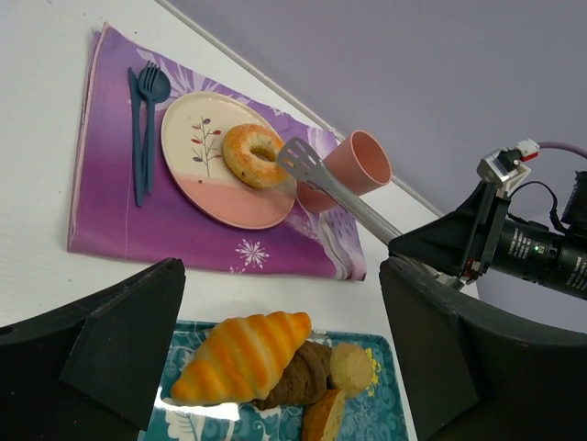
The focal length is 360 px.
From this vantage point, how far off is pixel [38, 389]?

About 0.065 metres.

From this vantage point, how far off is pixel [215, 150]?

About 0.474 metres.

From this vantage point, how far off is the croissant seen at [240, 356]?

About 0.322 metres.

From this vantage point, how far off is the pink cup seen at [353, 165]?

About 0.471 metres.

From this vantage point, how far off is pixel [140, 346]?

About 0.108 metres.

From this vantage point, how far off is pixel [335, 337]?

About 0.487 metres.

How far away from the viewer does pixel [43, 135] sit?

About 0.344 metres.

